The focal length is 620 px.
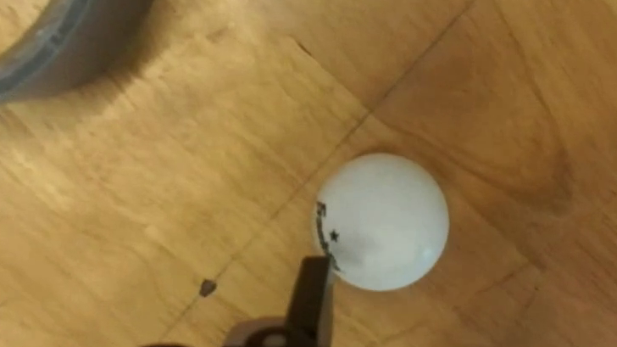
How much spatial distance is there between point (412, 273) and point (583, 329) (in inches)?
3.29

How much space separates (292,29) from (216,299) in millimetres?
91

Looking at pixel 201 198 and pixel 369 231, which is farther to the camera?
pixel 201 198

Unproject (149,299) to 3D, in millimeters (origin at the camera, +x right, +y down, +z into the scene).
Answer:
(-51, 41, 208)

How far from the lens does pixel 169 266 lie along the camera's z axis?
206mm

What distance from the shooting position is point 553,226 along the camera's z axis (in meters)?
0.203

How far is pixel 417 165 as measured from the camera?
0.591 ft

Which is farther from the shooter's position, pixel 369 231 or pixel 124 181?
pixel 124 181

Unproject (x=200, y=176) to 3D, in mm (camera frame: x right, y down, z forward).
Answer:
(-33, 1, 201)

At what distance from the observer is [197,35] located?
7.58 inches

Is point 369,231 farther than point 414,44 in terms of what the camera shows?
No

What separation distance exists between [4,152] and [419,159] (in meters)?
0.126

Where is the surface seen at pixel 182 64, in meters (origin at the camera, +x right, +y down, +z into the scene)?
(-0.037, -0.033, 0.194)

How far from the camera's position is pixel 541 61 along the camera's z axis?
0.193 metres

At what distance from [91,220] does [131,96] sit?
4.1 cm

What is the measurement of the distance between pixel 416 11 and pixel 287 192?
0.069 metres

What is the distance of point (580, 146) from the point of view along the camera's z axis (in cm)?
19.8

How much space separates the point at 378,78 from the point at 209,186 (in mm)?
63

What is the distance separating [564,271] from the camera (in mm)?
206

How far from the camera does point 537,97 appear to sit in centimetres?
19.5

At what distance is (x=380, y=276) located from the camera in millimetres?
171
